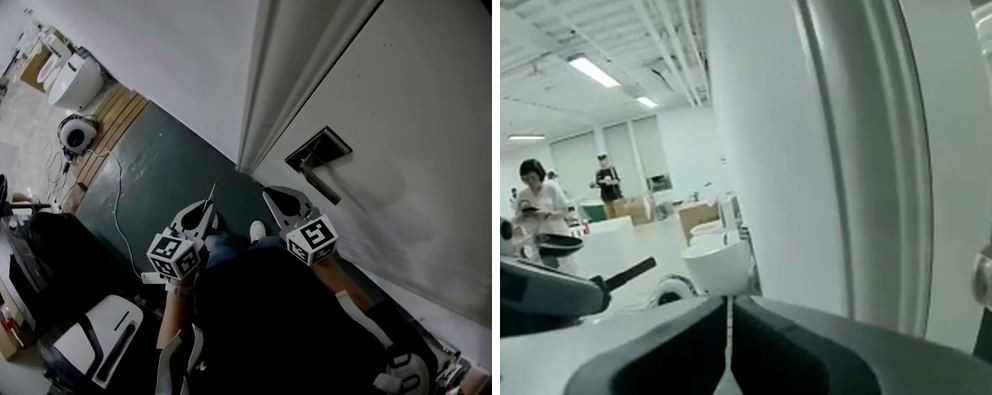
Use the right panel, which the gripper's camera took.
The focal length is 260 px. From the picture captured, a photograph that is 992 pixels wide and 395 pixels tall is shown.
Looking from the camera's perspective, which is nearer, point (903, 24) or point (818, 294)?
point (903, 24)

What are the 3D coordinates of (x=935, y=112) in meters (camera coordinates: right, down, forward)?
(0.123, -0.053, 0.142)

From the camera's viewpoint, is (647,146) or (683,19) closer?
(683,19)

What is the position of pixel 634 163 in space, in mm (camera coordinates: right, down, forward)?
(-2070, -615, 4488)

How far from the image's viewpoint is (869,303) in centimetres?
25.0

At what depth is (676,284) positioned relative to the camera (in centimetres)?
177.7

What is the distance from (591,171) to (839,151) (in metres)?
5.192

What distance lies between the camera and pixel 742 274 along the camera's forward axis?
2.351 meters

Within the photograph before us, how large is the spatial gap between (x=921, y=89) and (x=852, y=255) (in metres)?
0.173

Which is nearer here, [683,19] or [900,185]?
[900,185]

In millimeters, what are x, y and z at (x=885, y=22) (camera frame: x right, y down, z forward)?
(104, -124, 152)

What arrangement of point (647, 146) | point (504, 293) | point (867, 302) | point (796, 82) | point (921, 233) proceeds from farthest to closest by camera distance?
point (647, 146) > point (796, 82) > point (867, 302) > point (921, 233) > point (504, 293)

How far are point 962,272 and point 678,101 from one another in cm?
480.9

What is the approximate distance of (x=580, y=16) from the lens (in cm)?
173.3

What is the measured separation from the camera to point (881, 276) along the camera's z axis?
0.230 metres

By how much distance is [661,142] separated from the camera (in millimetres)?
4497

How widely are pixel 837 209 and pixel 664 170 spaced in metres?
4.632

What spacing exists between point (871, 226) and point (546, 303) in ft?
0.884

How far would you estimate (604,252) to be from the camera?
3.141 metres

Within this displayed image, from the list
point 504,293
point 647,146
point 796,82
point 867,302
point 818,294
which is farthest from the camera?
point 647,146

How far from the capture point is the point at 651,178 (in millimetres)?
4579

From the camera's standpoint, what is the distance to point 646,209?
4.570m

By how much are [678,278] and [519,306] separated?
1.810 metres
